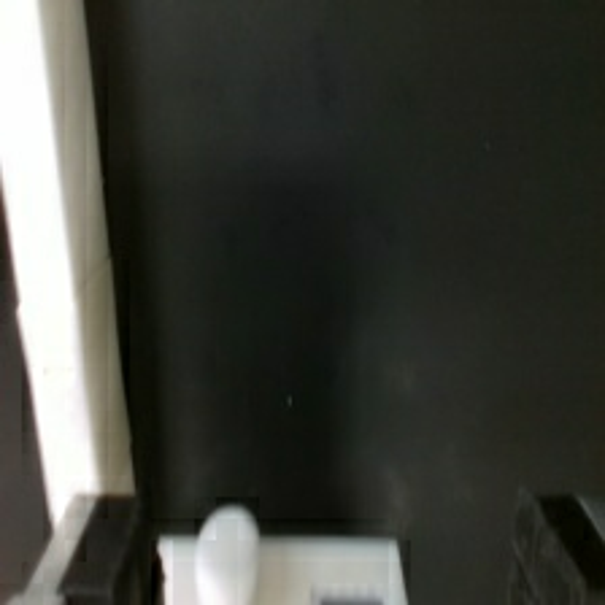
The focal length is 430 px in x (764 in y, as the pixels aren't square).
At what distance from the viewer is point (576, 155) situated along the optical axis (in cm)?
18.0

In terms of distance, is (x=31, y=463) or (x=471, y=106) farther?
(x=31, y=463)

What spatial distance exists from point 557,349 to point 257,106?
5.86 inches

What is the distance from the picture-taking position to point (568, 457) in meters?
0.208

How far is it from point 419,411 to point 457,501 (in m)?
0.035

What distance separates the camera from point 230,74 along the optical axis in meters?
0.174

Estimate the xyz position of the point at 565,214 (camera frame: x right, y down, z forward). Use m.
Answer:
(0.112, -0.020, 0.185)

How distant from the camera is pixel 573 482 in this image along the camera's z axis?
0.692ft

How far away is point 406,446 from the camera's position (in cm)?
20.7

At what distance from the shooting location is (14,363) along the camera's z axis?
0.197 meters

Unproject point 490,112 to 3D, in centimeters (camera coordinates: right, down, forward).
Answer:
(7.6, -4.3, 17.7)

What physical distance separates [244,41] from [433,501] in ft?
0.493

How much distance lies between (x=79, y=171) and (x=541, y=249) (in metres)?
0.193

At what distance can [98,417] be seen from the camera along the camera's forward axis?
18.0 centimetres

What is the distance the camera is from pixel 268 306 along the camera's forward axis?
0.193 meters

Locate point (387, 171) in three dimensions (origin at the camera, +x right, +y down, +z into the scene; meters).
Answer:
(0.034, -0.030, 0.181)

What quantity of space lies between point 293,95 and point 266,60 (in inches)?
0.52

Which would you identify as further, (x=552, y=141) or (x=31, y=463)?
(x=31, y=463)

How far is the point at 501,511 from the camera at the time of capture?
0.214m

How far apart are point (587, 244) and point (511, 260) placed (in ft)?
0.108

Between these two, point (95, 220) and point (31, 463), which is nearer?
point (95, 220)
